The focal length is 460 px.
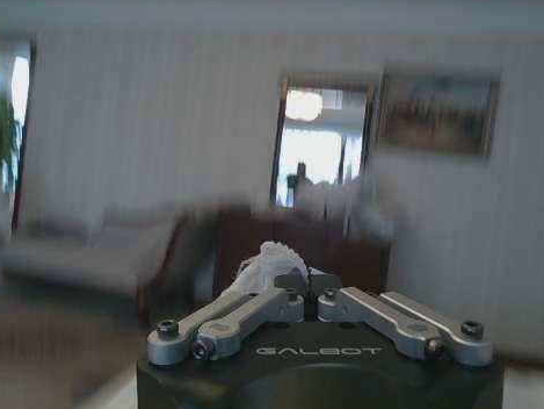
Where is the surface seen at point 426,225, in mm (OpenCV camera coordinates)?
(1093, 149, 3206)

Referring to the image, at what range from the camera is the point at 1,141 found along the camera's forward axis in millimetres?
4205

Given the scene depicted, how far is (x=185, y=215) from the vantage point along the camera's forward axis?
2909 mm

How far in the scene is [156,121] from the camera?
372.8 centimetres

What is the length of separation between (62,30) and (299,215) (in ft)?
9.104

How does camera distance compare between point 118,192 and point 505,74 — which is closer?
point 505,74

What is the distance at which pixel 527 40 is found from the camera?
298.9 centimetres

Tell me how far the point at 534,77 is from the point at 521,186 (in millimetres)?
750

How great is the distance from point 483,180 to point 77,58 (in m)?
3.454

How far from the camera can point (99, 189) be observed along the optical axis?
12.703 ft

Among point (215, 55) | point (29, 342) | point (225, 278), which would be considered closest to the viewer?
point (29, 342)

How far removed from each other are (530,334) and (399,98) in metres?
1.840

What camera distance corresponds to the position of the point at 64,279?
3157 millimetres

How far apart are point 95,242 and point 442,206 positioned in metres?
2.730

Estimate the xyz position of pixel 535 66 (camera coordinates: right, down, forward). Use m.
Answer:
(1.796, -0.938, 2.983)

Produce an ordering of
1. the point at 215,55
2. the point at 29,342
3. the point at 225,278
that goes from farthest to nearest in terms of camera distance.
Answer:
the point at 215,55
the point at 225,278
the point at 29,342

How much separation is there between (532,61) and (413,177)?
1.121 metres

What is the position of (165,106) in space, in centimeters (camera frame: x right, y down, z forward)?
(-87.8, -81.0, 370.3)

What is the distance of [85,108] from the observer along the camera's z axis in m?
3.900

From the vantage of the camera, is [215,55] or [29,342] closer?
[29,342]

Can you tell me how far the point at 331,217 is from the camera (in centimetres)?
296.0

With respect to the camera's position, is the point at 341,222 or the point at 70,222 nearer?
the point at 341,222

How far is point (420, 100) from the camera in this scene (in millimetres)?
3181
